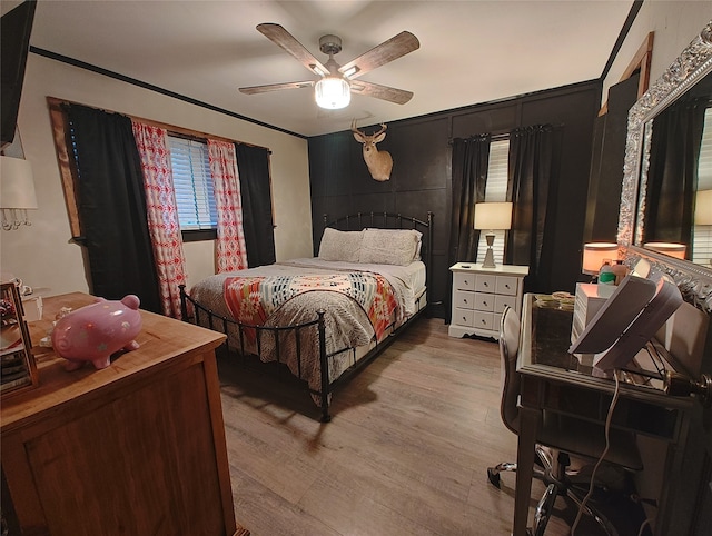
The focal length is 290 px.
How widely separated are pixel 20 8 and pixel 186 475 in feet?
4.16

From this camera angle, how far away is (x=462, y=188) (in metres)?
3.34

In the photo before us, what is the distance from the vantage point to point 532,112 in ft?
9.93

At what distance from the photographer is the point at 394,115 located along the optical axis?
353 cm

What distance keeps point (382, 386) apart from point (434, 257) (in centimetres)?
196

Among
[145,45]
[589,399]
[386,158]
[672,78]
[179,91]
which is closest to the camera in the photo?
[589,399]

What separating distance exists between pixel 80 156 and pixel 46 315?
153cm

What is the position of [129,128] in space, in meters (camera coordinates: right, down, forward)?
(-1.94, -1.20, 2.52)

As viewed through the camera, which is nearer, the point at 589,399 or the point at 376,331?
the point at 589,399

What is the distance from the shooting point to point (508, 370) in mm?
1146

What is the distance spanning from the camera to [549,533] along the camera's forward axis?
4.09 ft

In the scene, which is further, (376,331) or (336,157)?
(336,157)

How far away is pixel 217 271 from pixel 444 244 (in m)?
2.70

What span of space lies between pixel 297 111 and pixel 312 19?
5.16ft

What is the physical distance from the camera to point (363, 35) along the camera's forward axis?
2.01 metres

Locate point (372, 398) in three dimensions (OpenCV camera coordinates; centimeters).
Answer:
(12, 95, 214)

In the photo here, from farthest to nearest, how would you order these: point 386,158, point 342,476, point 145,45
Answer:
1. point 386,158
2. point 145,45
3. point 342,476

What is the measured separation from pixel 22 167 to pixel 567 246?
4.33 meters

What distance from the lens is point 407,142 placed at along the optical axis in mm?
3701

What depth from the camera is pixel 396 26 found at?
192 centimetres

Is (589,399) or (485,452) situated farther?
(485,452)

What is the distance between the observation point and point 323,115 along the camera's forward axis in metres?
3.46

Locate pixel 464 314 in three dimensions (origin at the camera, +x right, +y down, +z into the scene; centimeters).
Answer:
(115, 49, 312)
